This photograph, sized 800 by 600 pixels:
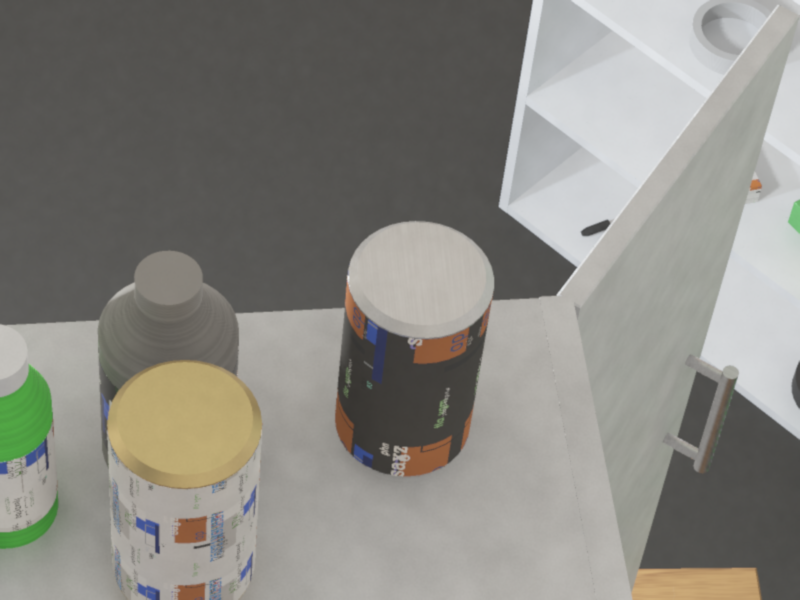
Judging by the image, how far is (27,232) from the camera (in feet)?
9.74

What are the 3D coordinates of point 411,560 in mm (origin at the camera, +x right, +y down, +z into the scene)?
(5, 122, 1177)

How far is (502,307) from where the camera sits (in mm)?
1270

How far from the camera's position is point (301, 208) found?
3.02m

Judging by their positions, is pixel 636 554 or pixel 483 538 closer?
pixel 483 538

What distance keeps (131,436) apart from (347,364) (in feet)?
0.44

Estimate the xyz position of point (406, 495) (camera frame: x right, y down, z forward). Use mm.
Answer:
(3, 94, 1198)

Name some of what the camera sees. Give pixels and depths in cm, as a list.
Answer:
- can (412, 347): 111.4 cm

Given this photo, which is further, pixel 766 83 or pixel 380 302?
pixel 766 83

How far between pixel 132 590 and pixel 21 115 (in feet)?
6.57

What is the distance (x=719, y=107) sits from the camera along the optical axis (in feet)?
4.47

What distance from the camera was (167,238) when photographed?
2.98 meters

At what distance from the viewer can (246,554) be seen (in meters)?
1.13

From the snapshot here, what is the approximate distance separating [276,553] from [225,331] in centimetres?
11.7

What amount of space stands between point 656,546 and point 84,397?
5.340 ft

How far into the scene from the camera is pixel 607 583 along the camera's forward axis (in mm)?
1177

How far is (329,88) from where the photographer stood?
313.9cm

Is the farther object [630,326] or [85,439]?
[630,326]
